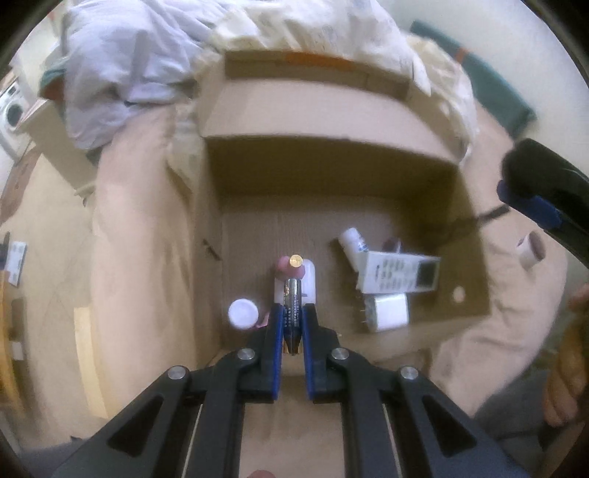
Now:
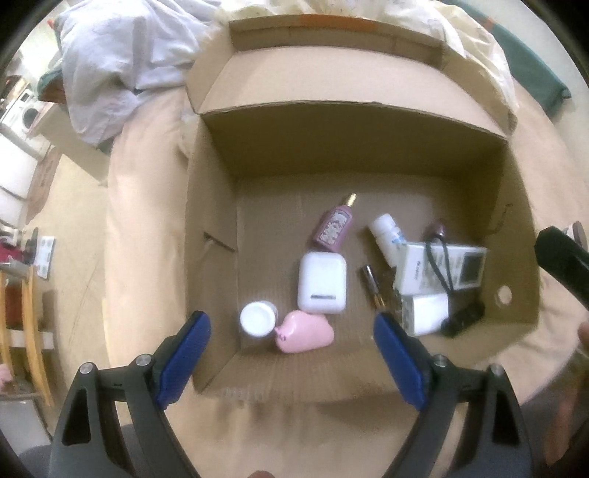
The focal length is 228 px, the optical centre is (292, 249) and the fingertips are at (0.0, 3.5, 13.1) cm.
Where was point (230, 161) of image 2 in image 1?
[220, 179]
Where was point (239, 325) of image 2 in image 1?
[224, 321]
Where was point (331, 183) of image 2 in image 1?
[304, 203]
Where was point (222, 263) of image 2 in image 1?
[212, 268]
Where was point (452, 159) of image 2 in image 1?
[410, 183]
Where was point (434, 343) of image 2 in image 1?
[395, 335]
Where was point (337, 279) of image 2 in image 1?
[308, 281]
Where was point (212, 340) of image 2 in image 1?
[205, 333]
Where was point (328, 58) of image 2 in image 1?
[309, 93]
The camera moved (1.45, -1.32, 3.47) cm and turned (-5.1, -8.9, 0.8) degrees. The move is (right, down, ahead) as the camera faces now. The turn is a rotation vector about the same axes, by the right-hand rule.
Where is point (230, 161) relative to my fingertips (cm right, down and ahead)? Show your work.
Match in image 1: (220, 179)
Lens distortion: small
Without the rotation = (220, 179) rotated by (5.1, 8.9, -0.8) degrees = (255, 160)
Shift in x = 255 - 230 = 25 px
Pixels from centre = 255 - 292 = -37 px
Depth = (focal length * move right - pixels from centre * move ahead) / shift = (228 * 1.45 - (-37) * 3.47) / 25 = (330.6 - (-128.39)) / 25 = 458.99 / 25 = 18.4 cm
Right of the camera: about -5.4 cm
Down from the camera: about -7.8 cm
From the fingertips = (right, down, depth) - fingertips = (-5.4, -7.8, 18.4) - (0.0, 3.5, 13.1) = (-5.4, -11.3, 5.3) cm
Would the fingertips close on that exact spot? no
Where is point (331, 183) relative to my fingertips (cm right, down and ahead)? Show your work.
Match in image 1: (304, 203)
Lens distortion: small
Without the rotation = (304, 203) rotated by (5.1, 8.9, -0.8) degrees = (340, 180)
Shift in x = 340 - 331 = 9 px, too small to triangulate
Estimated depth: about 22.5 cm
Right of the camera: about 4.1 cm
Down from the camera: about -6.8 cm
From the fingertips = (right, down, depth) - fingertips = (4.1, -6.8, 22.5) - (0.0, 3.5, 13.1) = (4.1, -10.3, 9.4) cm
Would the fingertips close on that exact spot? no
